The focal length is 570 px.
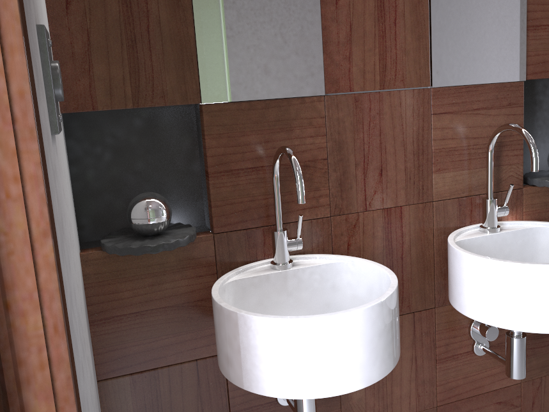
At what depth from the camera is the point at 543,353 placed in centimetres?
182

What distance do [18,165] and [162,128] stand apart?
82cm

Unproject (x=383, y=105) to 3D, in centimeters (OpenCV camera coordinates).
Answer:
(29, -27, 149)

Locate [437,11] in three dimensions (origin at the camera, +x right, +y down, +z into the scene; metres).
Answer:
(0.44, -0.52, 1.49)

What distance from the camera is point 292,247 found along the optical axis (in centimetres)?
141

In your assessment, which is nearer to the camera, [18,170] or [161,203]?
[18,170]

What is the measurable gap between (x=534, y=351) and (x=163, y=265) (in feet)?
4.02

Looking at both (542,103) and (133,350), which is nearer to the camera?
(133,350)

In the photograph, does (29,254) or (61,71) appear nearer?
(29,254)

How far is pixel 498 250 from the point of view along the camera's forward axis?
1.59m

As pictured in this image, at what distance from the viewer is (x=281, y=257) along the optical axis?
1.40m

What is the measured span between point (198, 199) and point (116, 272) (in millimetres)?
285

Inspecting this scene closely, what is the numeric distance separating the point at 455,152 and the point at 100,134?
0.96 meters

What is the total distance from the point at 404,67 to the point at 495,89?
30cm

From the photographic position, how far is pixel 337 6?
1.40 m

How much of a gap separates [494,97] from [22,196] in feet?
4.45

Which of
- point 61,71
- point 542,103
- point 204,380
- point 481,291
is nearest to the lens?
point 61,71

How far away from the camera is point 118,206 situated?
1.44m

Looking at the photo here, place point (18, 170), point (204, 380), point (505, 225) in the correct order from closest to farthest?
point (18, 170) → point (204, 380) → point (505, 225)

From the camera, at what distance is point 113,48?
1260 millimetres

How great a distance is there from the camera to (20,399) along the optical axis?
674 mm

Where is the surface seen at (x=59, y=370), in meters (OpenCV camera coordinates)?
(-0.25, 0.19, 0.68)

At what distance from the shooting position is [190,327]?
1431mm
